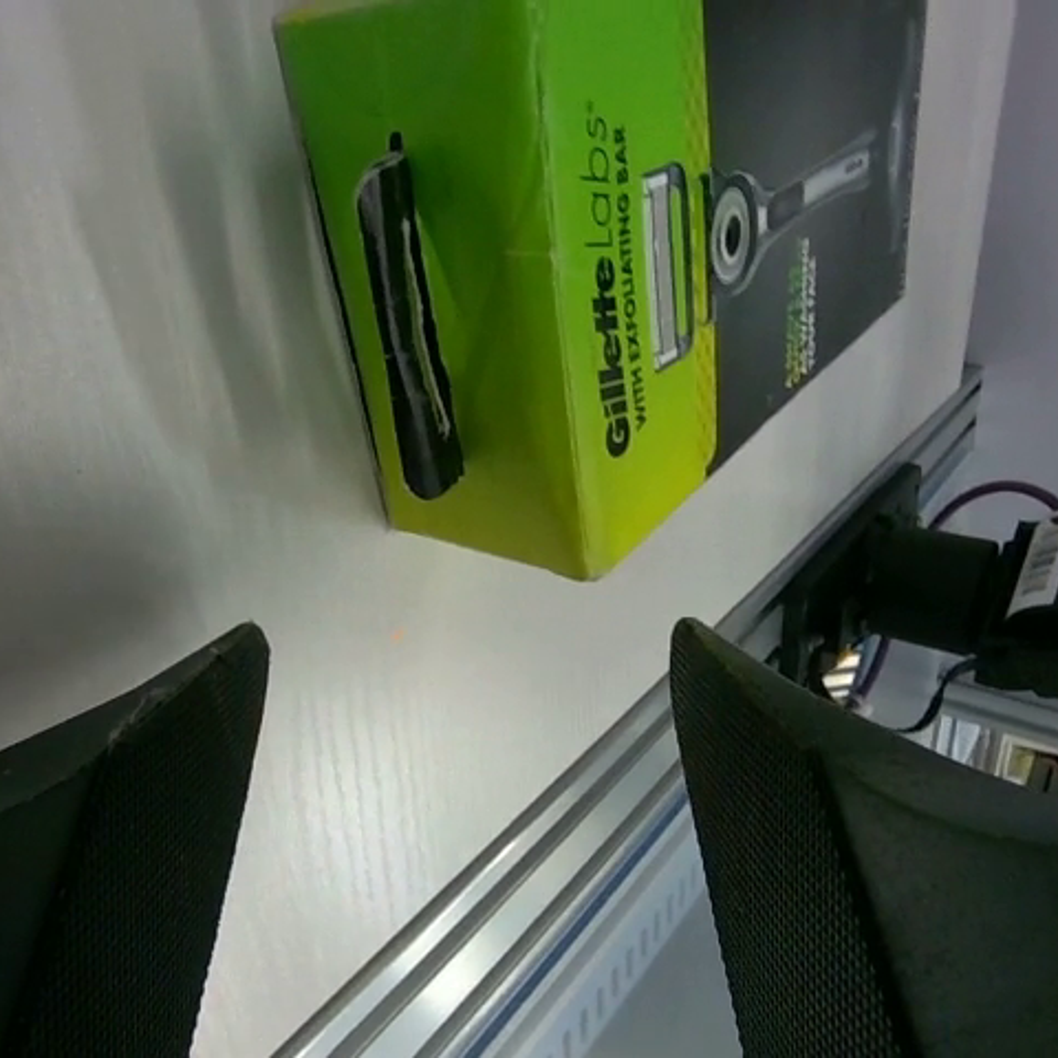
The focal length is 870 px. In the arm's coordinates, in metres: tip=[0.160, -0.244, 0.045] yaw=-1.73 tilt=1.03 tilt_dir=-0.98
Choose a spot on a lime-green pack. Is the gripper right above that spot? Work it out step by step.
Lime-green pack: at (523, 188)
Spot straight below the gripper: (305, 592)
Offset right in the image ≈ 0.001 m
Offset up in the image ≈ 0.073 m
Image right, in the arm's axes = (cos(yaw), sin(yaw)) = (cos(-1.73), sin(-1.73)) = (-0.159, -0.987)
Image up, in the arm's axes = (-sin(yaw), cos(yaw)) = (0.987, -0.159)
Move = offset right * image right + offset up * image up = 0.001 * (-0.159, -0.987) + 0.073 * (0.987, -0.159) = (0.072, -0.013) m
Goal = tip + move = (0.160, -0.244) + (0.072, -0.013) = (0.232, -0.257) m
Length of the move = sqrt(0.072^2 + (-0.013)^2) = 0.073 m
Lined up (within 0.02 m)? 0.073 >= 0.02, so no
